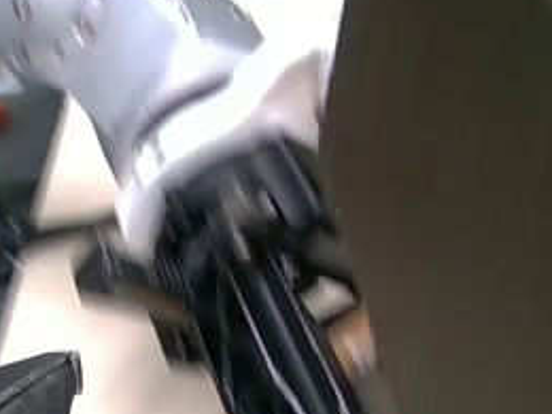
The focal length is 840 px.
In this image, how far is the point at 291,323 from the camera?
0.606ft

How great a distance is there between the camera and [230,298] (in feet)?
0.65

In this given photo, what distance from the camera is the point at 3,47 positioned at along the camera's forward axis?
26.7cm

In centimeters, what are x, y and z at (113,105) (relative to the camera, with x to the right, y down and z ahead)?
(-5.1, -3.1, 26.5)

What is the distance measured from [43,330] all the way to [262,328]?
159 millimetres

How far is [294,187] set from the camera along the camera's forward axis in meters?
0.22

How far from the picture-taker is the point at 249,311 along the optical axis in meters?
0.19

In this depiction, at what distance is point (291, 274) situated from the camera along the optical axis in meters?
0.20

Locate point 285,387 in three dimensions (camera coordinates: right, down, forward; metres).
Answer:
(0.002, 0.038, 0.174)

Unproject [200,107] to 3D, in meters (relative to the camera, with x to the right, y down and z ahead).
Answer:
(-0.022, -0.028, 0.245)

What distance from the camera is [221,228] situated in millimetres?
208

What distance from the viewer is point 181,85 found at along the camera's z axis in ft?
0.84

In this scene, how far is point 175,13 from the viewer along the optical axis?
0.856 feet
